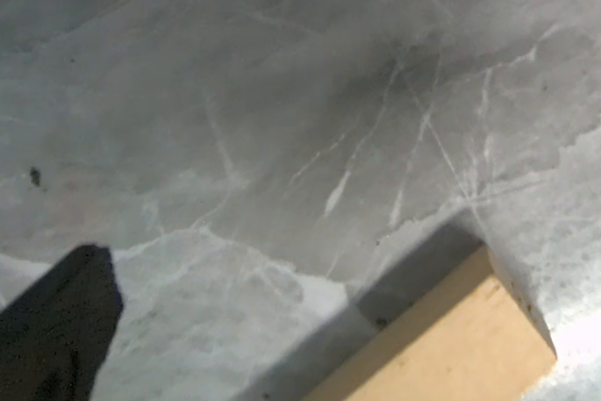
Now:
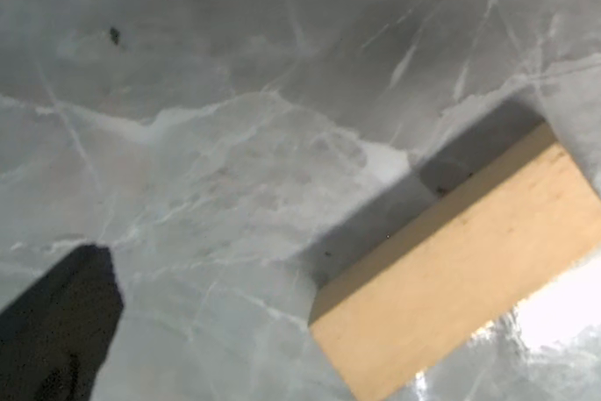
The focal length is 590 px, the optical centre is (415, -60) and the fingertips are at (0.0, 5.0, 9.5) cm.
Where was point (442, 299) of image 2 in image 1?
out of view
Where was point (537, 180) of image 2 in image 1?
[473, 316]
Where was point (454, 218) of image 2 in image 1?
[391, 359]
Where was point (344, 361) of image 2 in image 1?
out of view
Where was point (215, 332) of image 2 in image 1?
out of view
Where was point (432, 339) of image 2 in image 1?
out of view
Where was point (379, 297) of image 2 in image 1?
out of view
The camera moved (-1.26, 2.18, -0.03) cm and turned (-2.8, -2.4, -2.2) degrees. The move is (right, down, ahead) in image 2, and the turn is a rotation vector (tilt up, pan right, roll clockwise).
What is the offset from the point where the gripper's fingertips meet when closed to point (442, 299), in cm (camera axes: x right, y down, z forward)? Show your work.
Same point in image 1: out of view, so can't triangulate
Depth ≈ 14.2 cm
Right of the camera ≈ 0.7 cm
Down from the camera ≈ 8.1 cm
From the fingertips = (right, down, depth) - fingertips = (0.7, 8.1, 14.2) - (0.0, 5.0, 9.5) = (0.7, 3.1, 4.7) cm
Would closing now pinch that exact spot? no
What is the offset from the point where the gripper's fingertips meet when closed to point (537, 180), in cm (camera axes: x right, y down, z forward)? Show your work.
Same point in image 1: (473, 316)
Lens distortion: small
With the camera's turn undone = (473, 316) rotated by (2.8, 2.4, 2.2) degrees = (482, 281)
Parallax in y = 281 - 180 = 101 px
Pixels from centre = 281 - (-60) = 341 px
Depth = (focal length * move down - pixels from centre * move ahead) / parallax = (590 * 2.18 - 341 * (-0.03)) / 101 = (1286.2 - (-10.23)) / 101 = 1296.43 / 101 = 12.8 cm
Right of the camera ≈ 2.7 cm
Down from the camera ≈ 4.9 cm
From the fingertips = (right, down, depth) - fingertips = (2.7, 4.9, 12.8) - (0.0, 5.0, 9.5) = (2.7, -0.1, 3.3) cm
Would closing now pinch that exact spot? no
